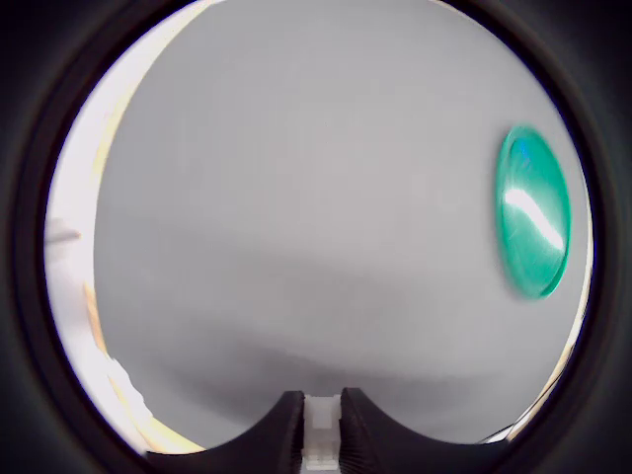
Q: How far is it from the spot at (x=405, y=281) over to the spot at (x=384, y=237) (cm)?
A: 1.8 cm
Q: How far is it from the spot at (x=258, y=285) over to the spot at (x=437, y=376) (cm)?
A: 8.6 cm
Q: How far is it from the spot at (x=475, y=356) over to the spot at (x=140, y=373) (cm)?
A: 19.1 cm
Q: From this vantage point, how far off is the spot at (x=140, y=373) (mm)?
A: 114 mm
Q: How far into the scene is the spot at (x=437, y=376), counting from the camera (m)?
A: 0.096 m
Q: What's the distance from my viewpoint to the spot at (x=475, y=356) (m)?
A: 0.094 m
